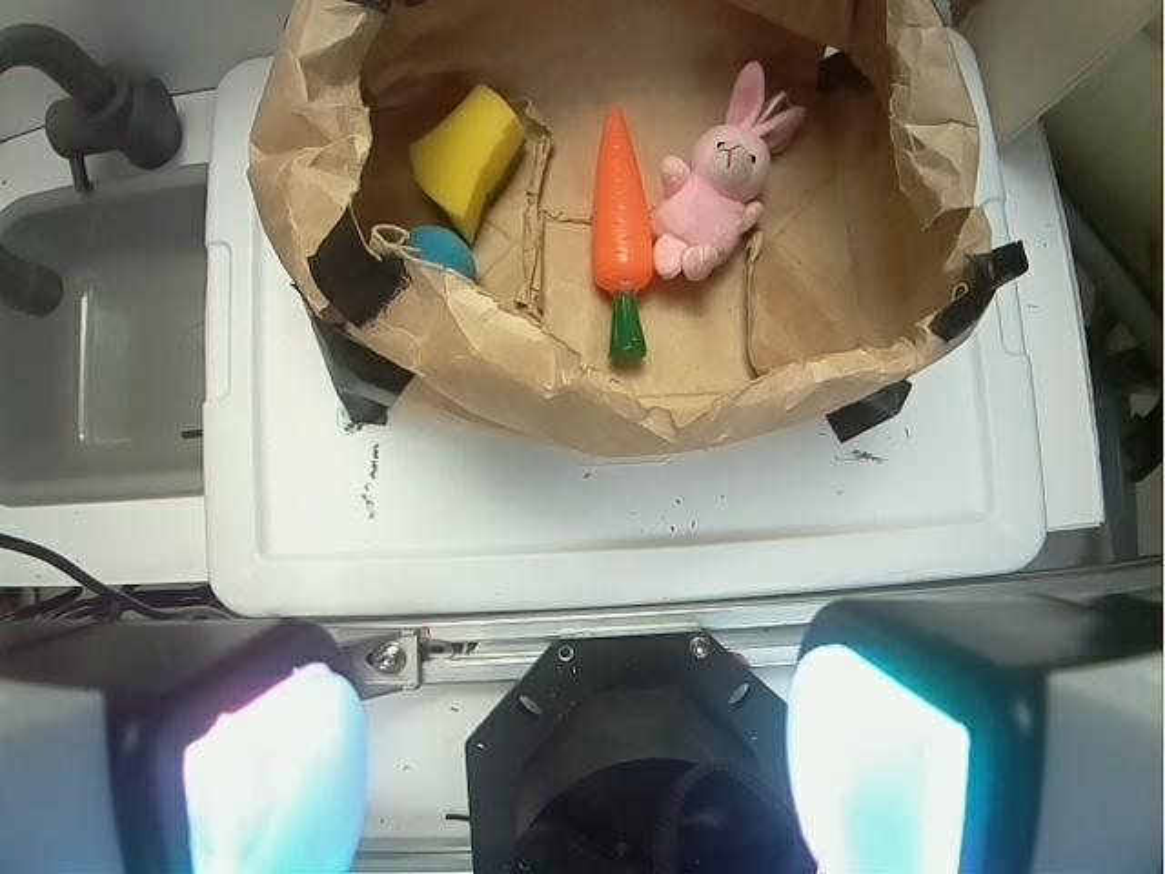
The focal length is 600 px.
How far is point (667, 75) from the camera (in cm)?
30.1
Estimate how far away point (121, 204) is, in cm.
32.8
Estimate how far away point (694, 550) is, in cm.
28.3
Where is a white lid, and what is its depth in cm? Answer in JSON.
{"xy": [638, 499], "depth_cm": 28.5}
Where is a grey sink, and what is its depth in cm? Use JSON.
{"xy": [91, 365], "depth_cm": 33.6}
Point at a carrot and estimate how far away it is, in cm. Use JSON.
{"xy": [621, 201], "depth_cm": 27.9}
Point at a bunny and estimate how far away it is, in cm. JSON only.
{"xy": [719, 188], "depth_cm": 26.6}
